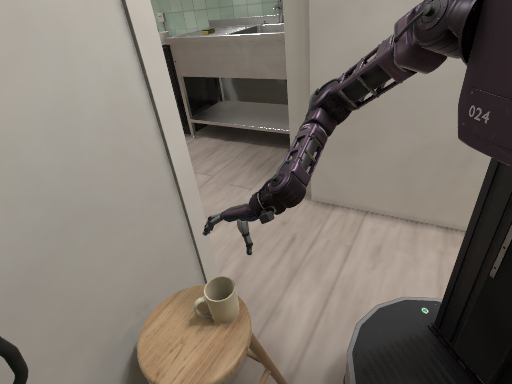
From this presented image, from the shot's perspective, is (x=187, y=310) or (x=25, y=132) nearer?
(x=25, y=132)

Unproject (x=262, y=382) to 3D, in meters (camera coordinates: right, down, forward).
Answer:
(0.020, 0.577, 0.933)

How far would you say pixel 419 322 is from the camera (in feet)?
3.122

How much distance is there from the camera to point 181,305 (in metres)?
0.856

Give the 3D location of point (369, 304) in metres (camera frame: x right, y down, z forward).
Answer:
(0.479, 0.475, 1.298)

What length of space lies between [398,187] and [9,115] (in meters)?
1.614

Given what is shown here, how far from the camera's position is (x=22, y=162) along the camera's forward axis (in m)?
0.549

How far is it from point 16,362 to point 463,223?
1808mm

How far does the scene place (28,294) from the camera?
1.978 ft

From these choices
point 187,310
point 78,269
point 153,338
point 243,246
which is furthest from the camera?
point 243,246

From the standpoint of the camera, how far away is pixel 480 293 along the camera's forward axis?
0.723 m

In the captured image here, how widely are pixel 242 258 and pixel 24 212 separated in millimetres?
1136

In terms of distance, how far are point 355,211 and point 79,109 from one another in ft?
5.104

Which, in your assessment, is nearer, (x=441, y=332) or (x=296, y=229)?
(x=441, y=332)

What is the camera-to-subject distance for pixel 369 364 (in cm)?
86.4

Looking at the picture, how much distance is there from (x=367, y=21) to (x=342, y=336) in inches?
50.82

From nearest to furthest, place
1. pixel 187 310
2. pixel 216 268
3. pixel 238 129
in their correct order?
pixel 187 310, pixel 216 268, pixel 238 129

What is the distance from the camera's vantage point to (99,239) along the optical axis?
0.715 m

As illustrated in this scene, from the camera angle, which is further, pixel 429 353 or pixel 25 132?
pixel 429 353

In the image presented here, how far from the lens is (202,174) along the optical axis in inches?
94.66

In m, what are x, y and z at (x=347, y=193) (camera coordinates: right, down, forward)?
(0.534, 0.009, 1.797)

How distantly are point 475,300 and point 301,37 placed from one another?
4.288ft

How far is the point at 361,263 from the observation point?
1488 mm
